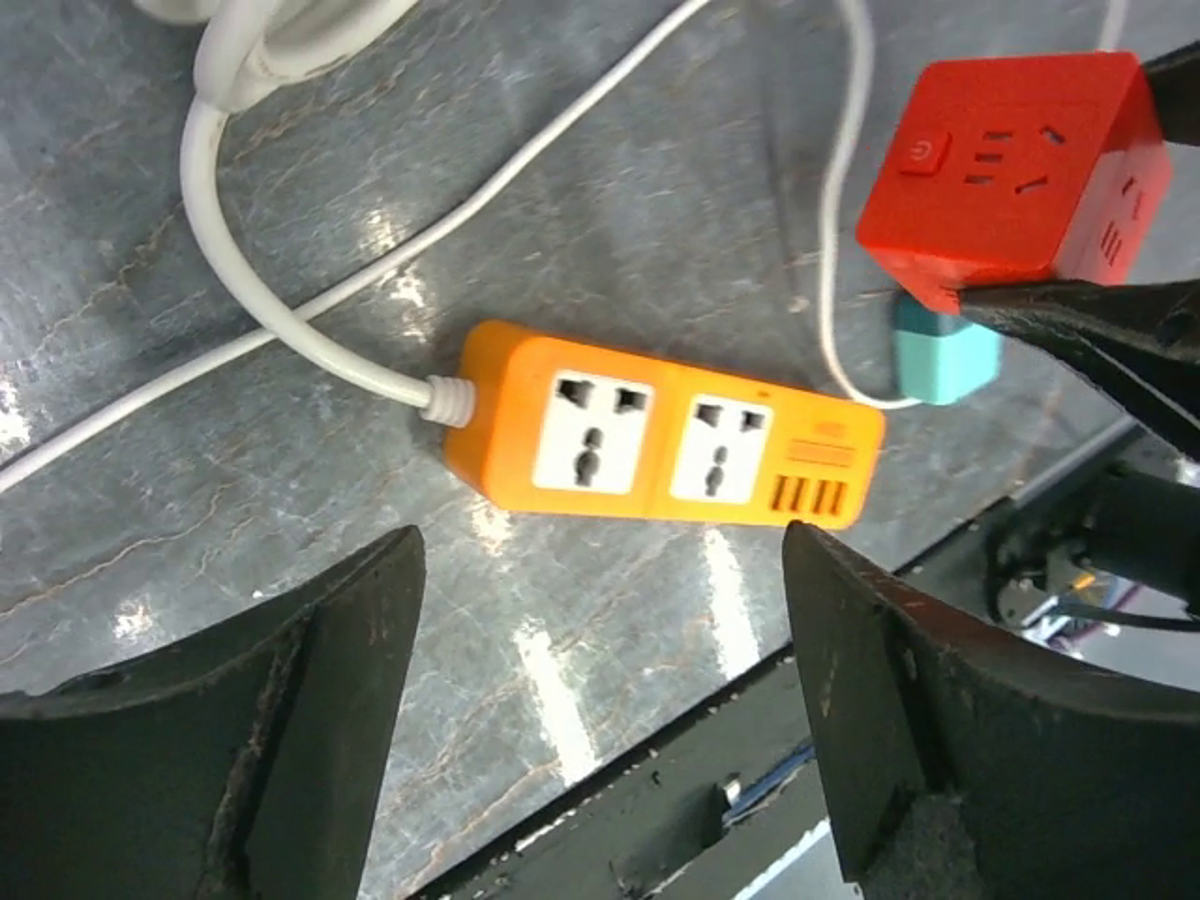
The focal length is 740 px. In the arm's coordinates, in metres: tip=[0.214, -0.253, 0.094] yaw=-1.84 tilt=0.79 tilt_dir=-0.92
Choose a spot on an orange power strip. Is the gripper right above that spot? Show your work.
Orange power strip: at (585, 430)
Going straight down, the gripper lands at: (492, 472)
Gap right in the picture: about 0.028 m
Gap up in the picture: about 0.008 m
Picture right, in the arm's axes = (cos(yaw), sin(yaw)) = (cos(-1.84), sin(-1.84)) = (-0.266, -0.964)
Picture up, in the arm's axes = (-sin(yaw), cos(yaw)) = (0.964, -0.266)
Move = gap right * picture right + gap up * picture up = 0.028 * (-0.266, -0.964) + 0.008 * (0.964, -0.266) = (0.000, -0.029) m
New position = tip + move = (0.214, -0.253) + (0.000, -0.029) = (0.214, -0.282) m
Distance to move = sqrt(0.000^2 + (-0.029)^2) = 0.029 m
Lined up (within 0.02 m)? 0.029 >= 0.02, so no
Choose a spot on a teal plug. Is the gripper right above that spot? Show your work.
Teal plug: at (947, 355)
Going straight down, the gripper lands at: (492, 472)
Gap right in the picture: about 0.199 m
Gap up in the picture: about 0.015 m
Picture right, in the arm's axes = (cos(yaw), sin(yaw)) = (cos(-1.84), sin(-1.84)) = (-0.266, -0.964)
Picture up, in the arm's axes = (-sin(yaw), cos(yaw)) = (0.964, -0.266)
Move = gap right * picture right + gap up * picture up = 0.199 * (-0.266, -0.964) + 0.015 * (0.964, -0.266) = (-0.038, -0.196) m
New position = tip + move = (0.214, -0.253) + (-0.038, -0.196) = (0.176, -0.449) m
Distance to move = sqrt((-0.038)^2 + (-0.196)^2) = 0.200 m
Lined up (within 0.02 m)? 0.200 >= 0.02, so no
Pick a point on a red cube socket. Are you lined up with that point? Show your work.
Red cube socket: at (1026, 173)
Going straight down, the gripper lands at: (492, 472)
Gap right in the picture: about 0.132 m
Gap up in the picture: about 0.076 m
Picture right, in the arm's axes = (cos(yaw), sin(yaw)) = (cos(-1.84), sin(-1.84)) = (-0.266, -0.964)
Picture up, in the arm's axes = (-sin(yaw), cos(yaw)) = (0.964, -0.266)
Move = gap right * picture right + gap up * picture up = 0.132 * (-0.266, -0.964) + 0.076 * (0.964, -0.266) = (0.038, -0.147) m
New position = tip + move = (0.214, -0.253) + (0.038, -0.147) = (0.252, -0.400) m
Distance to move = sqrt(0.038^2 + (-0.147)^2) = 0.152 m
Lined up (within 0.02 m)? 0.152 >= 0.02, so no
